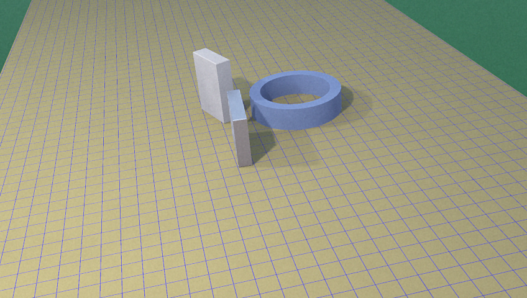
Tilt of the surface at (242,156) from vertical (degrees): 0
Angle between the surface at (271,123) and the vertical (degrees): 0
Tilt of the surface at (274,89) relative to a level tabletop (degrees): 90
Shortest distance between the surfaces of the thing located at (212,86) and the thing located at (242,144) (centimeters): 3
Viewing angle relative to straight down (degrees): 60
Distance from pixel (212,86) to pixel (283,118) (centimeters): 9
